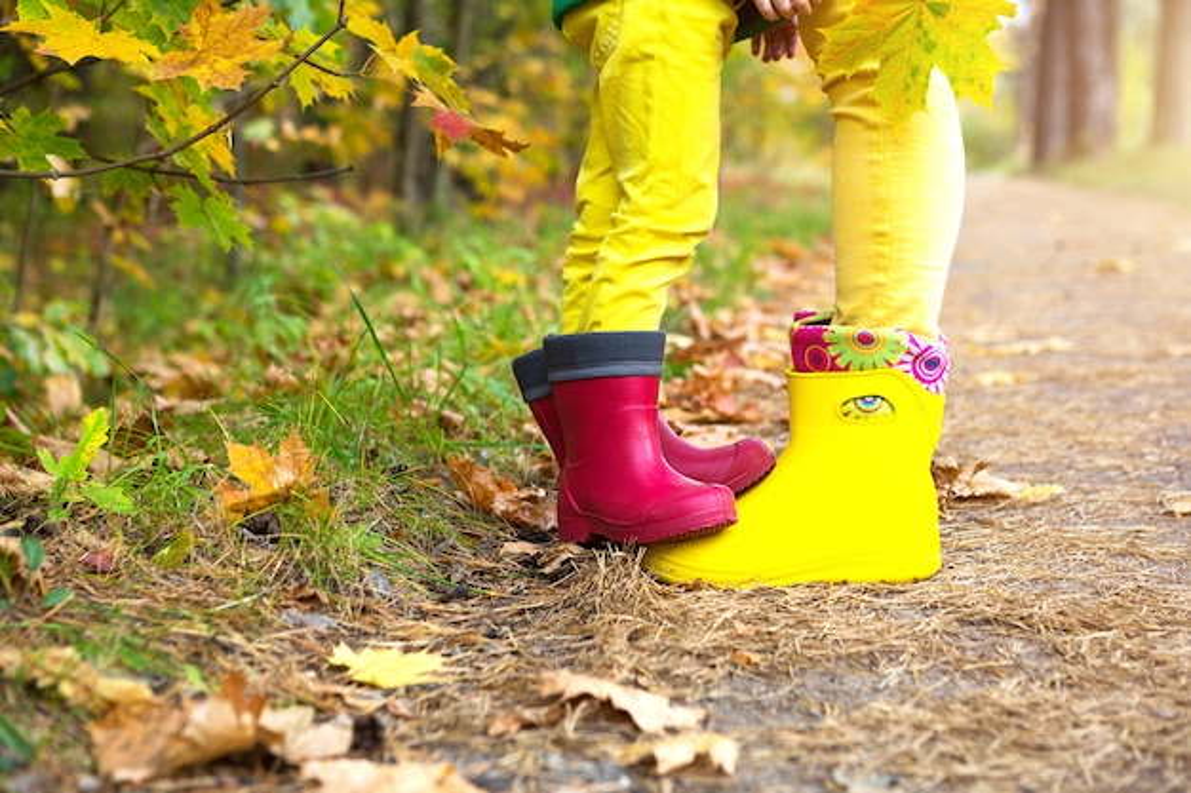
1. i need the depth for the boot sole at pixel (640, 533)
[centimetres]
~169 cm
2. i need the depth for the black cuff on red boot at pixel (604, 354)
[centimetres]
~167 cm
3. i need the depth for the floral patterned boot cuff at pixel (866, 350)
[centimetres]
~170 cm
4. Distance of the yellow rubber boot at pixel (838, 474) from camera < 76 cm? True or false?
false
5. How far is it from the surface at (626, 263) over to the floral patterned boot cuff at pixel (866, 350) (centimetres)?
~25 cm
6. Need depth of the surface at (626, 263) from the camera. [centimetres]
~168 cm
